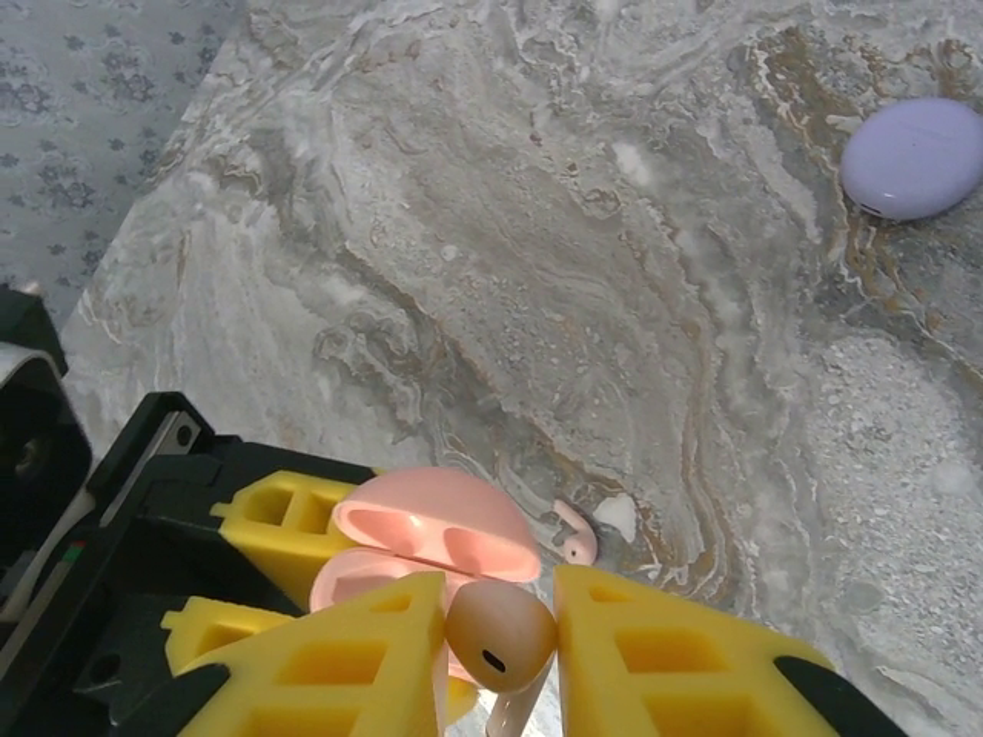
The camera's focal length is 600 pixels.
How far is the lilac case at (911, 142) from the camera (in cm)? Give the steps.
Physical span ~ 4.9 cm
Endpoints: (911, 100), (911, 218)
Apparent span = 218 - 100 = 118 px
Distance = focal length * physical span / apparent span = 600 * 4.9 / 118 = 24.9 cm
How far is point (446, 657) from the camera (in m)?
0.09
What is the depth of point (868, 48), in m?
0.27
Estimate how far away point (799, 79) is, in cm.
28.4
